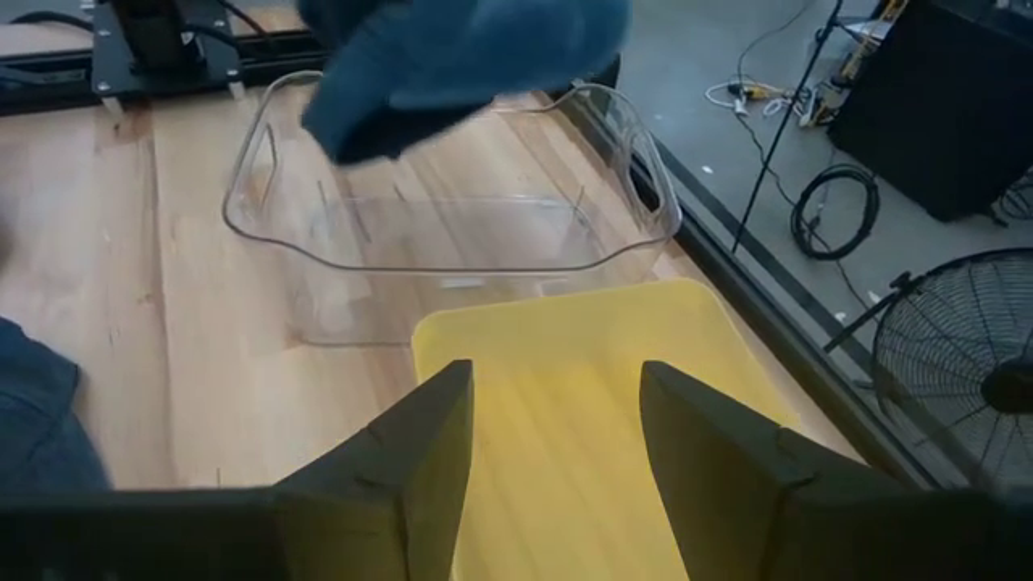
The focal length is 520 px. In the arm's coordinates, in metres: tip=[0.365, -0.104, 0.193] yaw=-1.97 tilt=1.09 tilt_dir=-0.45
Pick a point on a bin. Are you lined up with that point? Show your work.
Bin: at (452, 242)
Spot straight below the gripper: below the picture
Gap right in the picture ≈ -0.042 m
Gap up in the picture ≈ 0.253 m
Picture right, in the arm's axes = (cos(yaw), sin(yaw)) = (cos(-1.97), sin(-1.97)) = (-0.389, -0.921)
Picture up, in the arm's axes = (-sin(yaw), cos(yaw)) = (0.921, -0.389)
Move = gap right · picture right + gap up · picture up = -0.042 · (-0.389, -0.921) + 0.253 · (0.921, -0.389) = (0.249, -0.060) m
New position = tip + move = (0.365, -0.104) + (0.249, -0.060) = (0.614, -0.164) m
Length of the move = √(0.249² + (-0.060)²) = 0.256 m
Lined up (within 0.02 m)? 0.256 ≥ 0.02, so no
